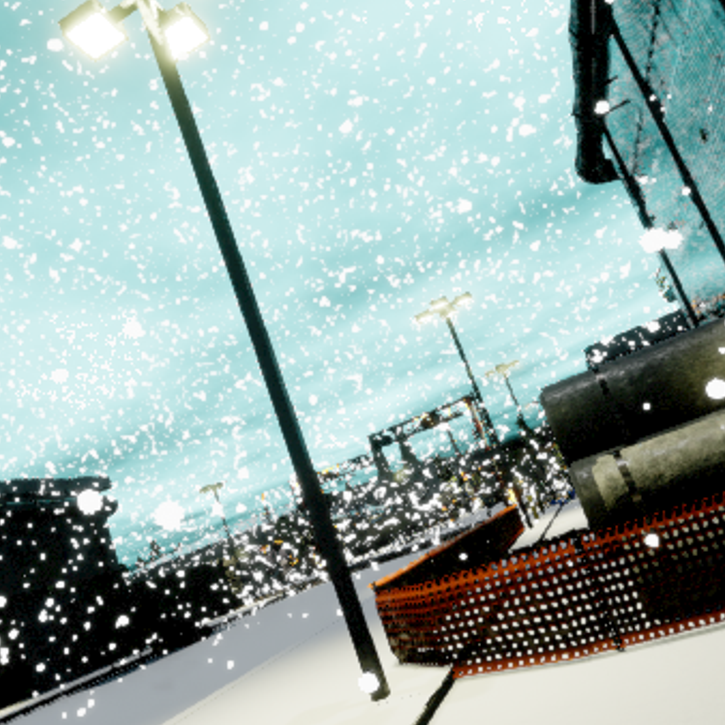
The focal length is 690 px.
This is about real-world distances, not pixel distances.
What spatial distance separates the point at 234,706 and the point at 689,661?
6963 mm

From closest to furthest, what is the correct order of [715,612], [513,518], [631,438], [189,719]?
[715,612], [189,719], [631,438], [513,518]

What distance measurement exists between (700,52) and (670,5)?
6.58 feet

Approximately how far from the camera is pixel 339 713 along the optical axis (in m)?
7.45

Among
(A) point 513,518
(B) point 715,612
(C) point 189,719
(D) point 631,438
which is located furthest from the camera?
(A) point 513,518

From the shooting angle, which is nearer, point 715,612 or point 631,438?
point 715,612

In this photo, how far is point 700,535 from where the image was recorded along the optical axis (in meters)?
6.66

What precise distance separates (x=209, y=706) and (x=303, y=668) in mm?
1709

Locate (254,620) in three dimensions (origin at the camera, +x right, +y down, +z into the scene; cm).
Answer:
(-566, 1349, 3419)

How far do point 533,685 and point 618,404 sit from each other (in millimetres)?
8575

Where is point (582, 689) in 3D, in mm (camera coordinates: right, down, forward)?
(1949, 2951, 6007)

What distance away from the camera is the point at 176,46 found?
35.5ft

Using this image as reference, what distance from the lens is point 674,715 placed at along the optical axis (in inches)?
193

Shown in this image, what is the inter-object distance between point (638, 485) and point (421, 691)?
3.41 metres

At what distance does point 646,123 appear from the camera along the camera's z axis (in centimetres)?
2542

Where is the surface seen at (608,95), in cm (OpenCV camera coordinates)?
(960, -1034, 2862)

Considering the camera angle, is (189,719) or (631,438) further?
(631,438)

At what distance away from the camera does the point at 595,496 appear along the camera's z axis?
512 inches

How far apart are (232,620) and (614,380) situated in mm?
32812

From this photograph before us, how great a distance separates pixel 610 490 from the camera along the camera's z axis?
26.8 ft

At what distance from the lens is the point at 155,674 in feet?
76.1

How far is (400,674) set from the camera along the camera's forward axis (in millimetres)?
8386
